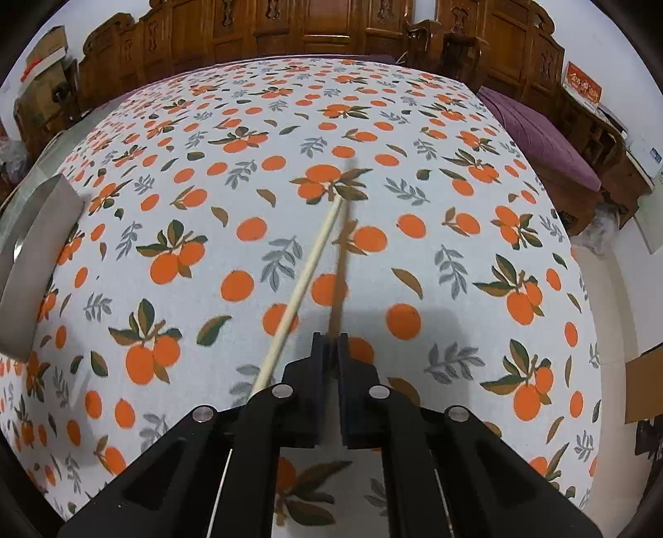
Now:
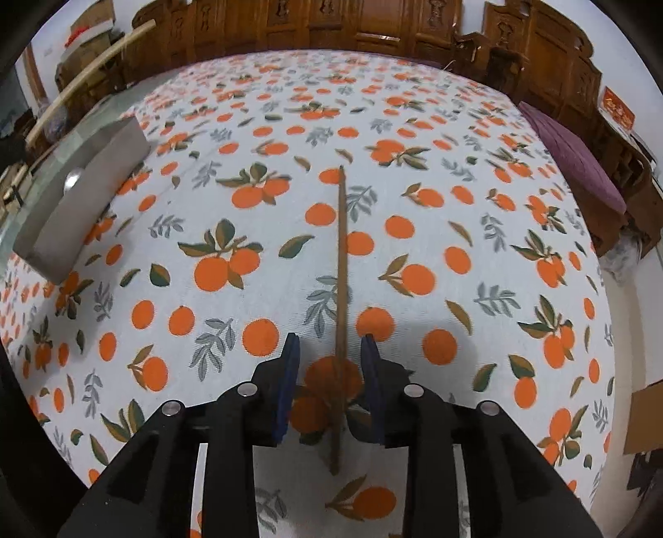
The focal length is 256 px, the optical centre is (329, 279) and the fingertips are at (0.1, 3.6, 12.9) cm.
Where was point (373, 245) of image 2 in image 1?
[296, 320]
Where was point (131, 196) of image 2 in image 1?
[68, 267]
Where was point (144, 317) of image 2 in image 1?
[95, 407]
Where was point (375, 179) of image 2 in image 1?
[301, 226]
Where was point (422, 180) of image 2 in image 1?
[359, 215]
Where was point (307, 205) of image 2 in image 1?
[223, 273]
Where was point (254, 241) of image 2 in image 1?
[172, 326]
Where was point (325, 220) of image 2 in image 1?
[241, 293]
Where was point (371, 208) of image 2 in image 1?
[294, 269]
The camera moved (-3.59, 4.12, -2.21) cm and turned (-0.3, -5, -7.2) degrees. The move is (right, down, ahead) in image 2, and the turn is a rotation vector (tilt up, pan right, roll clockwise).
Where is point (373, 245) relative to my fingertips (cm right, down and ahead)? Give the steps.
In image 1: (296, 320)
Lens distortion: small
Corrected for the turn = (296, 320) rotated by (0.3, 5, 7.2) degrees = (314, 315)
Disparity in y = 315 - 245 = 70 px
Pixels from centre = 315 - 279 = 36 px
Depth = (focal length × move down - pixels from centre × move ahead) / disparity = (256 × 4.12 - 36 × (-2.21)) / 70 = (1054.72 - (-79.56)) / 70 = 1134.28 / 70 = 16.2 cm
Right of the camera = (x - centre x) × depth / focal length = (373 - 329) × 16.2 / 256 = 2.8 cm
Down from the camera = (y - centre y) × depth / focal length = (245 - 279) × 16.2 / 256 = -2.2 cm
From the fingertips = (right, down, depth) - fingertips = (2.8, -2.2, 16.2) - (0.1, 3.6, 12.9) = (2.7, -5.8, 3.3) cm
Between the fingers? no
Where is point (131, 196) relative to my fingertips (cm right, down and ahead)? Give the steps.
In image 1: (68, 267)
Lens distortion: too large to triangulate
Depth by eye ≈ 19.2 cm
Right of the camera ≈ -20.2 cm
Down from the camera ≈ -8.5 cm
From the fingertips = (right, down, depth) - fingertips = (-20.2, -8.5, 19.2) - (0.1, 3.6, 12.9) = (-20.3, -12.1, 6.3) cm
Between the fingers? no
